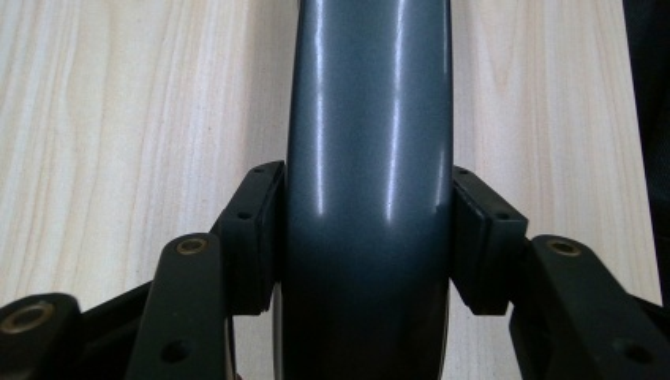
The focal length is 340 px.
distance camera to the stapler near (367, 159) (m)	0.082
shallower of point (13, 225) and point (645, 30)	point (13, 225)
range the stapler near (367, 159) to point (495, 306) (m)	0.045
sensor-to-point (95, 292) distance (m)	0.142
point (596, 178)–point (5, 187) distance (m)	0.265
foreground pick, point (495, 306) vs point (5, 187)	point (495, 306)
